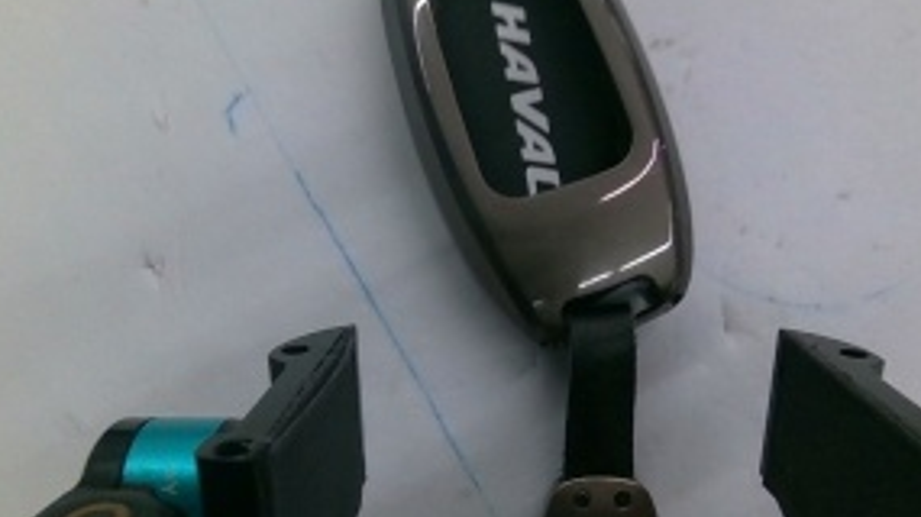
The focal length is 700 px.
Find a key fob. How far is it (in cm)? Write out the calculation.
Location: (541, 137)
Endpoints: (425, 163), (657, 94)
Apparent span = √((657 − 425)² + (163 − 94)²) = 242 px
Actual span ≈ 4.0 cm
Distance = focal length × actual span / apparent span = 700 × 4.0 / 242 = 11.6 cm
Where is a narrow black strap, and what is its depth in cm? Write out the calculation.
Location: (599, 424)
Endpoints: (597, 474), (604, 306)
Apparent span = √((604 − 597)² + (474 − 306)²) = 168 px
Actual span ≈ 2.8 cm
Distance = focal length × actual span / apparent span = 700 × 2.8 / 168 = 11.7 cm
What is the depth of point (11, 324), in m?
0.14
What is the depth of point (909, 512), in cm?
7.0
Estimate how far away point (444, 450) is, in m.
0.13
